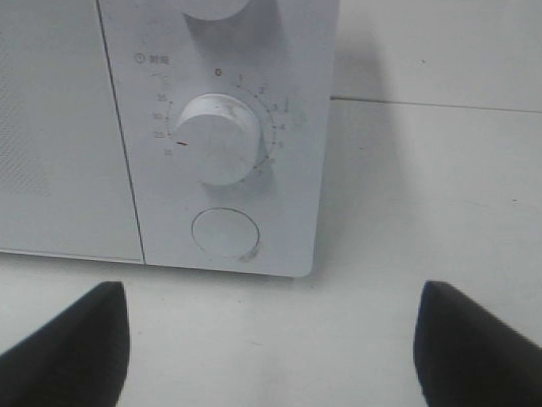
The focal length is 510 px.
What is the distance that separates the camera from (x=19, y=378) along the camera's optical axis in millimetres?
77

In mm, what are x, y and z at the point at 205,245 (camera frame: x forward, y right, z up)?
(271, -35, -22)

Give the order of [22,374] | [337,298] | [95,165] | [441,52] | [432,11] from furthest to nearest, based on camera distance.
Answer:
[432,11]
[441,52]
[337,298]
[95,165]
[22,374]

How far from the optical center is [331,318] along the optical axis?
0.282 m

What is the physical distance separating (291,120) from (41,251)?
165 millimetres

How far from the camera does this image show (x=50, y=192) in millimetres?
258

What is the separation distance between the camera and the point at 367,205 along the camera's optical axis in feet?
1.194

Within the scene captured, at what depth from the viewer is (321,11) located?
190 millimetres

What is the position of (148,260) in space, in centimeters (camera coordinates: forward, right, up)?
(28.3, -6.8, -3.1)

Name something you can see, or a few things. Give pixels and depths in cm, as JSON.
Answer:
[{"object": "round button", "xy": [225, 233], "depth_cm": 26.4}]

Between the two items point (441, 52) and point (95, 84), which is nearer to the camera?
point (95, 84)

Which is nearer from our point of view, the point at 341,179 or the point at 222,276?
the point at 222,276

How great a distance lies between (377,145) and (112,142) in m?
0.255

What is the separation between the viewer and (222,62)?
0.675 feet

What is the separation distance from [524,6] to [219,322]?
732 mm

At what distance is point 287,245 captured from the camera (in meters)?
0.266

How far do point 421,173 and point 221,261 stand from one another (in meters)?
0.199

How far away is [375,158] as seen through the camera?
1.359 ft
